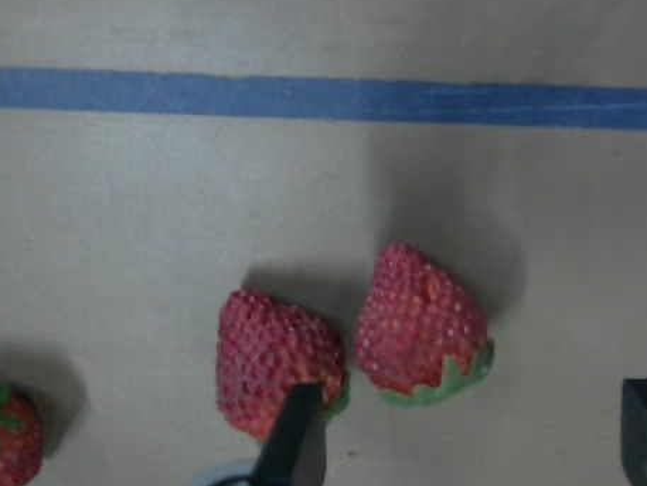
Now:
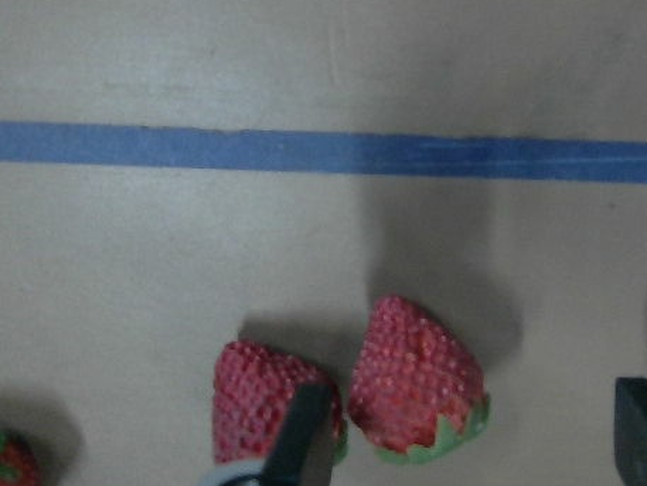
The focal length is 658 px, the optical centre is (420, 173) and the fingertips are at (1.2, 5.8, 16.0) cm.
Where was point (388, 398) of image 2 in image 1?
[394, 340]
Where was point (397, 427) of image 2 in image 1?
[403, 368]
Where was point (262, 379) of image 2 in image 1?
[266, 327]
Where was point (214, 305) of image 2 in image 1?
[220, 255]
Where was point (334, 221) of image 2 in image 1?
[341, 169]
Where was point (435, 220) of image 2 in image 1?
[441, 167]
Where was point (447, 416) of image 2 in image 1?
[453, 357]
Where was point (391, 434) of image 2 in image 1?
[397, 375]
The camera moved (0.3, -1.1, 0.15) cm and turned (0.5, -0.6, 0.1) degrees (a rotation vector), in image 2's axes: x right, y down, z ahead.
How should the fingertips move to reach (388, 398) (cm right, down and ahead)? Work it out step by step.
Same point in image 1: (394, 340)
Lens distortion: small
Without the rotation = (394, 340) rotated by (-0.5, 0.6, -0.1) degrees = (401, 346)
Disparity in y = 346 - 398 = -52 px
Pixels from centre = 346 - 173 = 173 px
Depth = (focal length * move down - pixels from centre * move ahead) / disparity = (658 * (-1.1) - 173 * 0.15) / (-52) = (-723.8 - 25.95) / (-52) = -749.75 / (-52) = 14.4 cm
Right of the camera = (x - centre x) * depth / focal length = (388 - 420) * 14.4 / 658 = -0.7 cm
Down from the camera = (y - centre y) * depth / focal length = (398 - 173) * 14.4 / 658 = 4.9 cm
From the fingertips = (right, down, depth) - fingertips = (-0.7, 4.9, 14.4) - (1.2, 5.8, 16.0) = (-1.9, -0.9, -1.6) cm
Is that point where the fingertips would close? maybe
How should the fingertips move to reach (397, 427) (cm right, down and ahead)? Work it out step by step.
Same point in image 1: (403, 368)
Lens distortion: small
Without the rotation = (403, 368) rotated by (-0.5, 0.6, -0.1) degrees = (410, 374)
Disparity in y = 374 - 427 = -53 px
Pixels from centre = 374 - 173 = 201 px
Depth = (focal length * move down - pixels from centre * move ahead) / disparity = (658 * (-1.1) - 201 * 0.15) / (-53) = (-723.8 - 30.15) / (-53) = -753.95 / (-53) = 14.2 cm
Right of the camera = (x - centre x) * depth / focal length = (397 - 420) * 14.2 / 658 = -0.5 cm
Down from the camera = (y - centre y) * depth / focal length = (427 - 173) * 14.2 / 658 = 5.5 cm
From the fingertips = (right, down, depth) - fingertips = (-0.5, 5.5, 14.2) - (1.2, 5.8, 16.0) = (-1.7, -0.3, -1.8) cm
Is that point where the fingertips would close? yes
